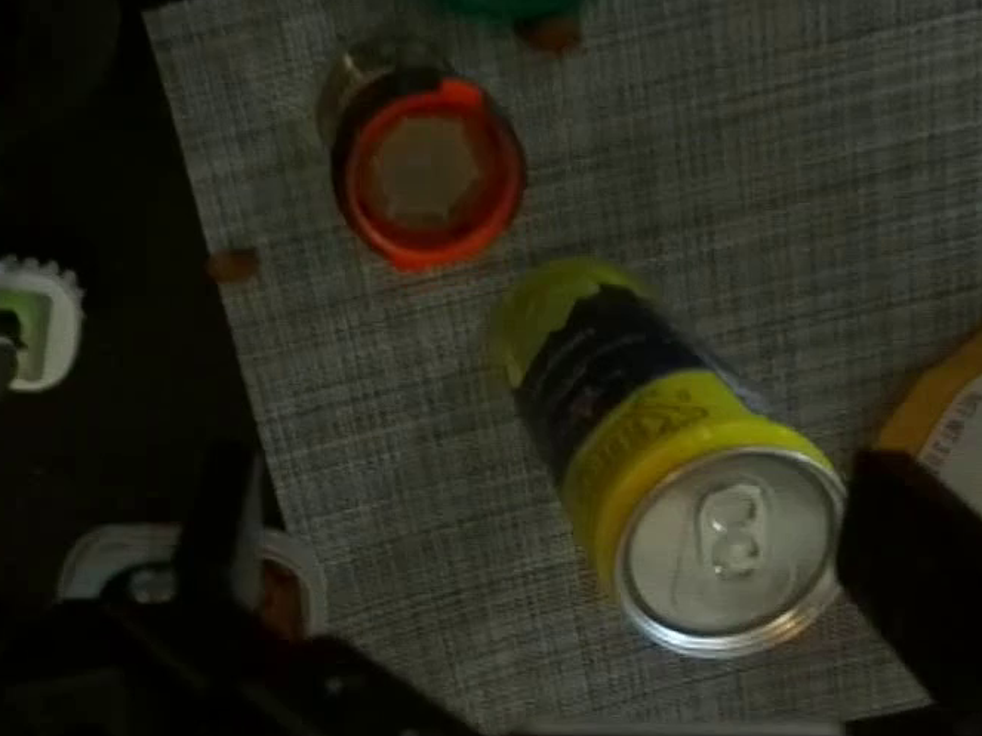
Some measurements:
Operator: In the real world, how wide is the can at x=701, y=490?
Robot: About 6 cm, judging by the image.
